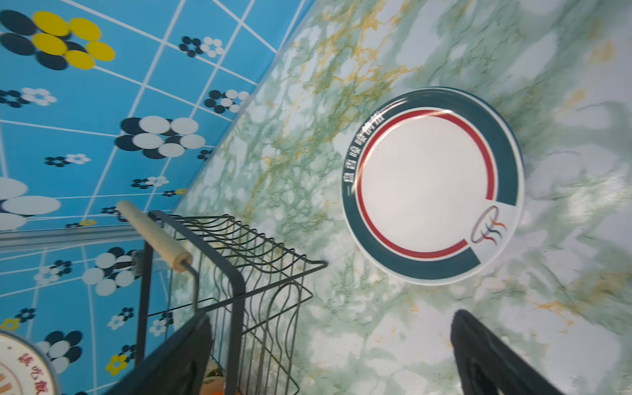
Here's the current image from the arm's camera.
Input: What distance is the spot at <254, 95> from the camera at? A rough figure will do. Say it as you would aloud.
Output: Fifty-two centimetres
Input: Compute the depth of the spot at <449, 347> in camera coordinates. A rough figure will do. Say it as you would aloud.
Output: Twenty-six centimetres
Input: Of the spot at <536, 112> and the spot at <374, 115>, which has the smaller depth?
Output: The spot at <536, 112>
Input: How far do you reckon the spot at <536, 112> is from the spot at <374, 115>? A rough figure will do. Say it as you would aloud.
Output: Fifteen centimetres
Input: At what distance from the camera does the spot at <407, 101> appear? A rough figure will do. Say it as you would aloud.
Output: Twenty-five centimetres
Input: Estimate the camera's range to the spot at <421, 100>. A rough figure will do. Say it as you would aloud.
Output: Twenty-four centimetres
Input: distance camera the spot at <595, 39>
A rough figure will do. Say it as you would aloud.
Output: Eighteen centimetres
